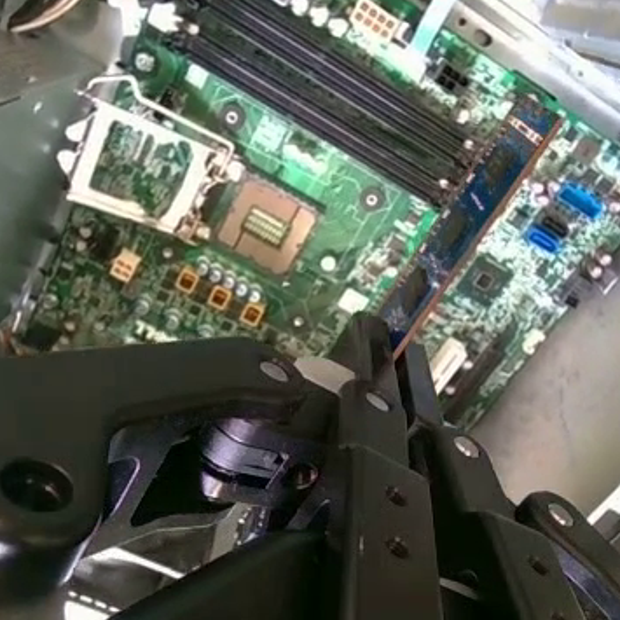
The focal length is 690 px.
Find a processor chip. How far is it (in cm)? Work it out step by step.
Position in the image: (269, 227)
Endpoints: (232, 206), (302, 245)
Apparent span = sqrt((302 - 232)^2 + (245 - 206)^2) = 80 px
Actual span ≈ 3.9 cm
Distance from the camera = focal length * actual span / apparent span = 690 * 3.9 / 80 = 33.6 cm
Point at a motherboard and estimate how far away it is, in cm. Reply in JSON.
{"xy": [289, 168], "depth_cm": 32.7}
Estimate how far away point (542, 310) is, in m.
0.364
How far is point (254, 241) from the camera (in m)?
0.343
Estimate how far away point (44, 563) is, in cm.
6.6
